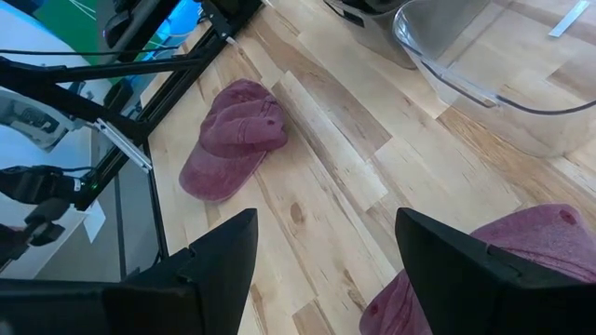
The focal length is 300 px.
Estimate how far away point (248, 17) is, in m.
0.622
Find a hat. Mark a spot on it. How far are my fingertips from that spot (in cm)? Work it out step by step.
Where the fingertips would meet: pixel (333, 219), depth ≈ 10.9 cm
Hat: pixel (243, 133), depth ≈ 41.6 cm
Ahead = object depth - fingertip depth = 41.6 - 10.9 = 30.7 cm
Right of the fingertips ≈ -9.4 cm
Down from the fingertips ≈ -6.6 cm
Total distance = sqrt(ahead^2 + right^2 + down^2) = sqrt(30.7^2 + (-9.4)^2 + (-6.6)^2) = 32.8 cm
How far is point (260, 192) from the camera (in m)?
0.447
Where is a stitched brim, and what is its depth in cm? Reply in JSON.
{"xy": [214, 176], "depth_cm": 45.9}
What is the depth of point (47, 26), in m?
2.777
